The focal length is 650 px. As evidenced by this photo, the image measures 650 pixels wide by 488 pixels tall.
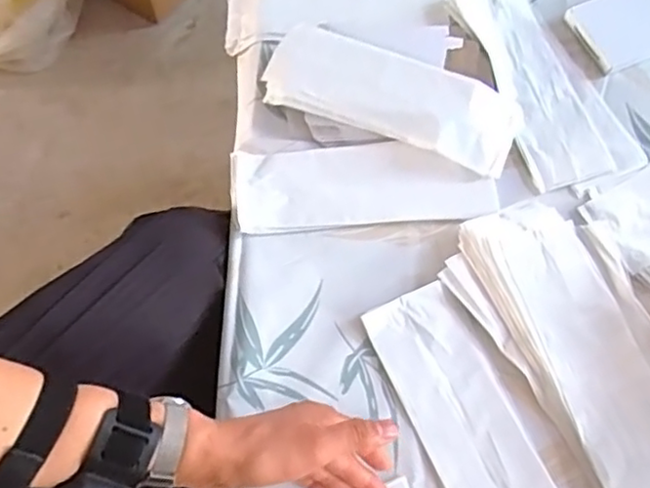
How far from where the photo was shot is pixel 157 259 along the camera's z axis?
1.918ft

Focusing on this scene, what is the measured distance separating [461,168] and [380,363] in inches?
8.22

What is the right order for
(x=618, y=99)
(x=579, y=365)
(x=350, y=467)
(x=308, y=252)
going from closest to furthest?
(x=350, y=467), (x=579, y=365), (x=308, y=252), (x=618, y=99)

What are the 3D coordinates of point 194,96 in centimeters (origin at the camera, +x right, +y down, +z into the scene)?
(-25.4, -28.8, 127.4)

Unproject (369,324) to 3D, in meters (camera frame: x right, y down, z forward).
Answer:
(0.040, 0.072, 0.587)

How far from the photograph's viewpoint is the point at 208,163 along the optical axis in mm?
1212

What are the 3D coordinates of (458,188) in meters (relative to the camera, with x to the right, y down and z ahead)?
(0.130, -0.054, 0.639)

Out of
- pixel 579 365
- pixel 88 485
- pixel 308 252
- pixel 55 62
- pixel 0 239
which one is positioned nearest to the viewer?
pixel 88 485

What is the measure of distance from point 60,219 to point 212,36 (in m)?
0.466

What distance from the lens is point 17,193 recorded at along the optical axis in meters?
1.216

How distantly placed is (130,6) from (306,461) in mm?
1140

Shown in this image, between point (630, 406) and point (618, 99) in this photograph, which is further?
point (618, 99)

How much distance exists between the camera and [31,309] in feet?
1.817

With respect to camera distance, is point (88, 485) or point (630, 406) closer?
point (88, 485)

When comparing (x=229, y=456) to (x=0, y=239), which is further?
(x=0, y=239)

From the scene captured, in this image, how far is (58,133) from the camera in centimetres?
126.9

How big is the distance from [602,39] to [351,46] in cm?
27.5

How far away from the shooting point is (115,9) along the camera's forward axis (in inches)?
51.75

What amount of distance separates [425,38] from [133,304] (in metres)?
0.404

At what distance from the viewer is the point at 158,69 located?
1.297 m

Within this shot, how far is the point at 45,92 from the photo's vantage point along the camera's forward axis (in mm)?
1289

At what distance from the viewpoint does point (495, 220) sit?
0.610 m

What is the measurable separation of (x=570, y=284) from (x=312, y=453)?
0.296 metres
